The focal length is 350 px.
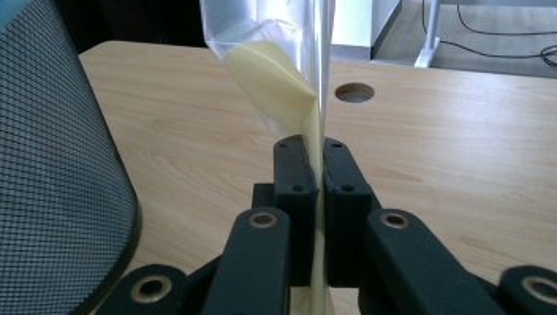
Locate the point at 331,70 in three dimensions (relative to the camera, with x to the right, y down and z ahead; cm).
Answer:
(7.6, -12.5, 49.1)

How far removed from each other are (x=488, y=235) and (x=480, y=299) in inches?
9.74

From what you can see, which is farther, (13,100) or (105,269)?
(105,269)

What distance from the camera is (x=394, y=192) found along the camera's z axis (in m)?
0.302

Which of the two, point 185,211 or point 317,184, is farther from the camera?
point 185,211

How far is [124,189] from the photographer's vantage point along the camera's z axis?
0.963 feet

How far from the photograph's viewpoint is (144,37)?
1.552 metres

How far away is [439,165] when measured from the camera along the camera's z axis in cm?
32.1

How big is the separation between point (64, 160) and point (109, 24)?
1.446 m

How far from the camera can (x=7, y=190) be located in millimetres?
185

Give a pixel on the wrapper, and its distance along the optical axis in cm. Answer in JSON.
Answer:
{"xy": [276, 27], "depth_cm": 12.7}

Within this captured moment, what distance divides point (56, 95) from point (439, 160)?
0.314m

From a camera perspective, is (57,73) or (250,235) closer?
(250,235)

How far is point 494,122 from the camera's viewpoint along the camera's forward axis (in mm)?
356

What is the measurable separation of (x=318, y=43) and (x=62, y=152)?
0.187 m

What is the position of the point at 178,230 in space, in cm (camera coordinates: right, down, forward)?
(-8.8, 6.3, 30.2)

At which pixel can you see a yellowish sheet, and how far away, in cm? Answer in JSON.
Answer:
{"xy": [279, 81], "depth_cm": 11.2}

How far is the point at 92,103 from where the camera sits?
249 mm

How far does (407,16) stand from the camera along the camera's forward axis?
2144 mm
